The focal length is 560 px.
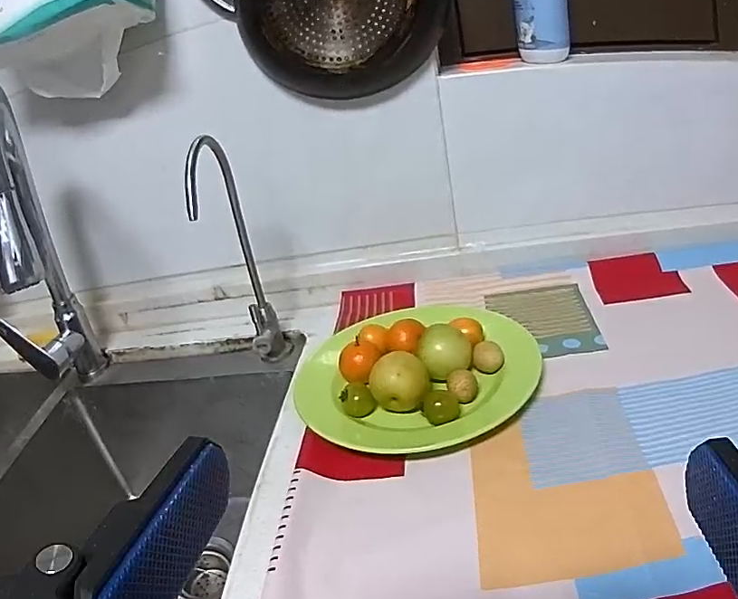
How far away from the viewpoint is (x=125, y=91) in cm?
60.0

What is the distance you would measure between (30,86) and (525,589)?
2.353 ft

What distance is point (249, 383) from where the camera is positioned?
0.593 m

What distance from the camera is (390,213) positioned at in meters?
0.642

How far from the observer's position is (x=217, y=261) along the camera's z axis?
2.270ft

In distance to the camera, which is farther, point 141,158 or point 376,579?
point 141,158

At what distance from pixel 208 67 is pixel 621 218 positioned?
0.519 meters

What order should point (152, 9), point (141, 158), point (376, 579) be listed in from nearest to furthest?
point (376, 579)
point (152, 9)
point (141, 158)

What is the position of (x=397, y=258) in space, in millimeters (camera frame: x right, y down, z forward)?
(34, -48, 655)

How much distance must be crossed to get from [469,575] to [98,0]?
576 mm

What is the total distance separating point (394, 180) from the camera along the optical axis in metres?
0.623

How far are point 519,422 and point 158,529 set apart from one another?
372 millimetres

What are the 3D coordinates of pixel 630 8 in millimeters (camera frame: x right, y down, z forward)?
(307, -358, 555)

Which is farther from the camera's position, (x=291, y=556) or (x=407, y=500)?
(x=407, y=500)

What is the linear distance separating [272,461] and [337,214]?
0.314 meters

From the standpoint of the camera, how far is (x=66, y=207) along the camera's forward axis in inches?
26.71

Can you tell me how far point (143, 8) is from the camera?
0.494 m

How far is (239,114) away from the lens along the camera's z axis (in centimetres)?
60.3

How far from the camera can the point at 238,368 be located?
2.033 ft

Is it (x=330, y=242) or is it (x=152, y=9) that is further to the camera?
(x=330, y=242)

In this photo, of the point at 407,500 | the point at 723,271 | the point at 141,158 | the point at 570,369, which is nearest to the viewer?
the point at 407,500

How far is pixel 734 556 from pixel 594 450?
12.54 inches

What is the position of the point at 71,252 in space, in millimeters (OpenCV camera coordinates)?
(-426, -62, 710)
